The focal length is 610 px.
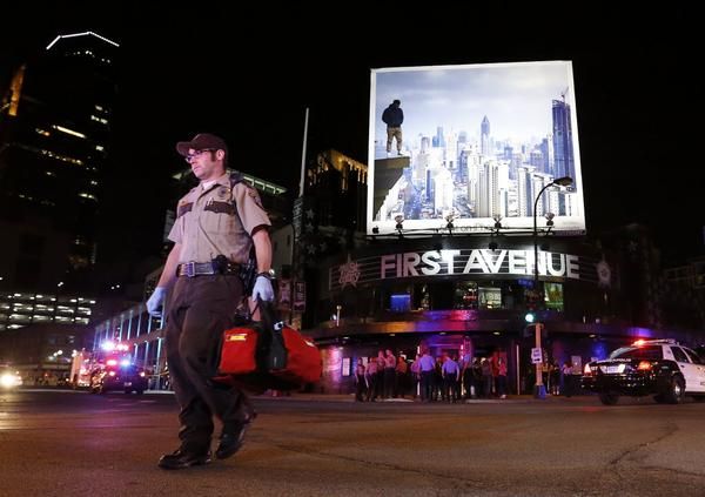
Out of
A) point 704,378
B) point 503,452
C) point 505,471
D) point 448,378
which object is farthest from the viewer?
point 448,378

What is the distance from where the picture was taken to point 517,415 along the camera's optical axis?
33.8ft

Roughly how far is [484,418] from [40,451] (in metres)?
6.41

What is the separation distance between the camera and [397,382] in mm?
23656

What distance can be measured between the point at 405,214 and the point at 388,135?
5.81 m

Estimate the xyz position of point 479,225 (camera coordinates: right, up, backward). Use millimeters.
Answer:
(7442, 1372, -35719)

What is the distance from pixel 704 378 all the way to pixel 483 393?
9.04 m

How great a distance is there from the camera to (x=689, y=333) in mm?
38531

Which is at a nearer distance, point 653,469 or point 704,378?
point 653,469

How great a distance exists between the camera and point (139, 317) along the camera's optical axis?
74.9 m

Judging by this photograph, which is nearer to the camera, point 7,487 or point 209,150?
point 7,487

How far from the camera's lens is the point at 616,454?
477 cm

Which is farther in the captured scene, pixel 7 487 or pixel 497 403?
pixel 497 403

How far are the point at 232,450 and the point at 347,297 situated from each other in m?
32.0

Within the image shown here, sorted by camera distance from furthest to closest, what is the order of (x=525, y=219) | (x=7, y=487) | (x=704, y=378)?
(x=525, y=219) → (x=704, y=378) → (x=7, y=487)

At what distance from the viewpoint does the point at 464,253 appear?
3183cm

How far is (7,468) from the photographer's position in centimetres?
362

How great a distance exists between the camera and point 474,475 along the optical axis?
366 cm

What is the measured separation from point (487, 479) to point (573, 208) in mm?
34359

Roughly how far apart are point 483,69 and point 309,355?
128 ft

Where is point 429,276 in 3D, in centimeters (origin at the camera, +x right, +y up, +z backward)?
(403, -148, -3206)

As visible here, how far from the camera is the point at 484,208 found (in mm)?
36375

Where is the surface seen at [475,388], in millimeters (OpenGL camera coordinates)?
(4747, -5406, -23656)
